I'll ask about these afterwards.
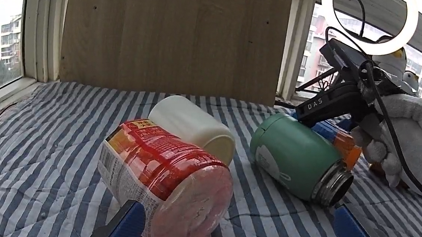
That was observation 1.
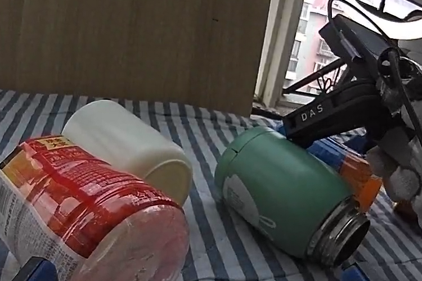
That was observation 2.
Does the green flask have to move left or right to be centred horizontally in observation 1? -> left
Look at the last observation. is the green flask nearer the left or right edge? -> right
